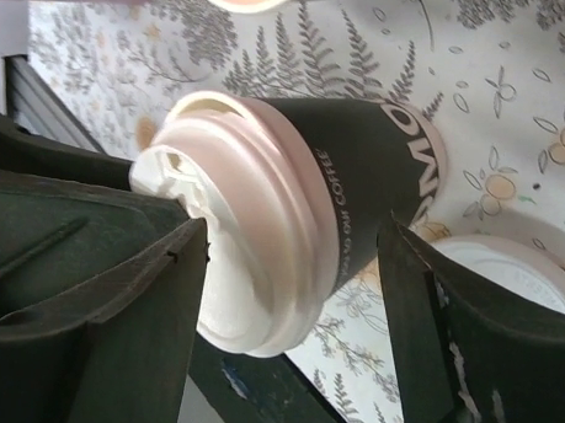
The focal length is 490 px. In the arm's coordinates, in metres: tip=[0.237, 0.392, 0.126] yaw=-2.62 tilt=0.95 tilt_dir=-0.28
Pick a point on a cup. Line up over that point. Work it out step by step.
Cup: pixel (292, 180)
Where the gripper would land: (292, 229)
Gap right in the image: about 0.001 m
Gap up in the image: about 0.016 m
Image right, in the arm's axes = (cos(yaw), sin(yaw)) = (cos(-2.62), sin(-2.62)) = (-0.867, -0.498)
Image up, in the arm's axes = (-sin(yaw), cos(yaw)) = (0.498, -0.867)
Move = gap right * image right + gap up * image up = 0.001 * (-0.867, -0.498) + 0.016 * (0.498, -0.867) = (0.007, -0.014) m
Goal = tip + move = (0.237, 0.392) + (0.007, -0.014) = (0.244, 0.378) m
Length of the move = sqrt(0.007^2 + (-0.014)^2) = 0.016 m
Lined up to begin with (within 0.02 m)? 0.016 < 0.02, so yes
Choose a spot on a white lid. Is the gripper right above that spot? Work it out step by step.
White lid: pixel (513, 266)
Where the gripper would land: (292, 229)
Gap right in the image: about 0.034 m
Gap up in the image: about -0.035 m
Image right, in the arm's axes = (cos(yaw), sin(yaw)) = (cos(-2.62), sin(-2.62)) = (-0.867, -0.498)
Image up, in the arm's axes = (-sin(yaw), cos(yaw)) = (0.498, -0.867)
Move = gap right * image right + gap up * image up = 0.034 * (-0.867, -0.498) + (-0.035) * (0.498, -0.867) = (-0.047, 0.013) m
Goal = tip + move = (0.237, 0.392) + (-0.047, 0.013) = (0.190, 0.405) m
Length of the move = sqrt((-0.047)^2 + 0.013^2) = 0.049 m
Lined up (within 0.02 m)? 0.049 >= 0.02, so no
